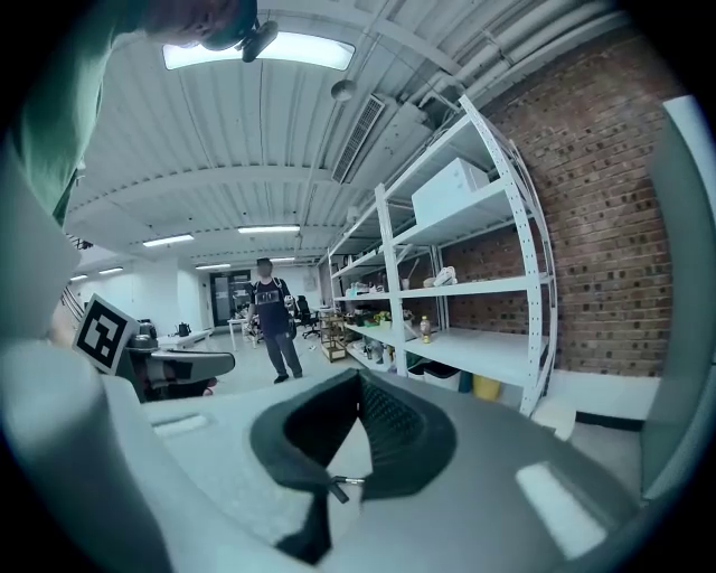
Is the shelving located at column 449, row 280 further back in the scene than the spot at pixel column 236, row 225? Nope.
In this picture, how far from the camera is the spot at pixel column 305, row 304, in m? That's 4.618 m.
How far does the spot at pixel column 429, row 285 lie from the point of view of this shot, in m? Somewhere near 1.070 m.
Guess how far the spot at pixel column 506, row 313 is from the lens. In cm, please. I'd estimate 106.5 cm.
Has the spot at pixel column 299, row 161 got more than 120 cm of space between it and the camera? Yep.
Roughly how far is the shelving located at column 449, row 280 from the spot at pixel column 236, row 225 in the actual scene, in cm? ~416.5 cm
